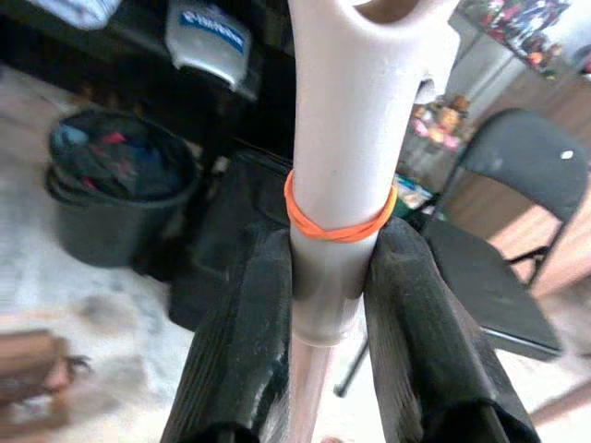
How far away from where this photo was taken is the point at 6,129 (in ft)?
3.256

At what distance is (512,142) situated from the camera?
93.2 cm

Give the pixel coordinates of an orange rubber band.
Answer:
(343, 234)

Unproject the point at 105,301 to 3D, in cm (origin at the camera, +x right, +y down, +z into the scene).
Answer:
(-44.3, 18.4, 86.1)

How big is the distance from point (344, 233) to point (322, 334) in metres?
0.042

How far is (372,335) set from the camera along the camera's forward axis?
0.083 m

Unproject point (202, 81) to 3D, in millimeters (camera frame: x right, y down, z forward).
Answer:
(-207, -306, 814)

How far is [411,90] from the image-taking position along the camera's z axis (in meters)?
0.064

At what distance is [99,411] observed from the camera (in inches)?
28.67

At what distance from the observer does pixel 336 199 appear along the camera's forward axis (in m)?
0.072

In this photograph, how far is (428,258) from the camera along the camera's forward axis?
77 millimetres

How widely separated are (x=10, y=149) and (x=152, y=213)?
49.6cm

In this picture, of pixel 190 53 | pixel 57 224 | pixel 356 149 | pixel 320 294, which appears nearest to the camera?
pixel 356 149

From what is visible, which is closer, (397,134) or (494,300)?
(397,134)

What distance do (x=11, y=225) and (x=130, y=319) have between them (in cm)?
35.2

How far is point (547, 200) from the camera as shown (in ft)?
3.346

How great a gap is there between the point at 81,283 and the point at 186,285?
9.93 inches

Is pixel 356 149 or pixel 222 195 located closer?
pixel 356 149
